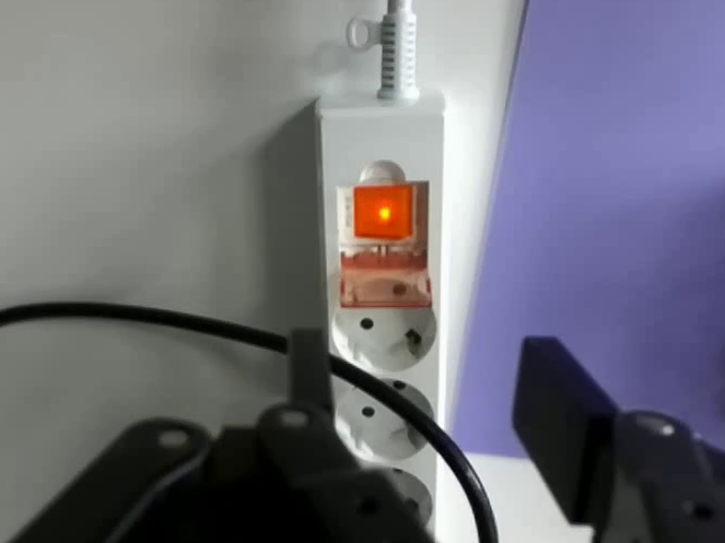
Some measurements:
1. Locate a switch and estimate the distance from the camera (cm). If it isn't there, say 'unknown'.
(x=382, y=212), 29.7 centimeters
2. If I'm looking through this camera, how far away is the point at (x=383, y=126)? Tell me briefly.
The point at (x=383, y=126) appears at a camera distance of 28.3 centimeters.
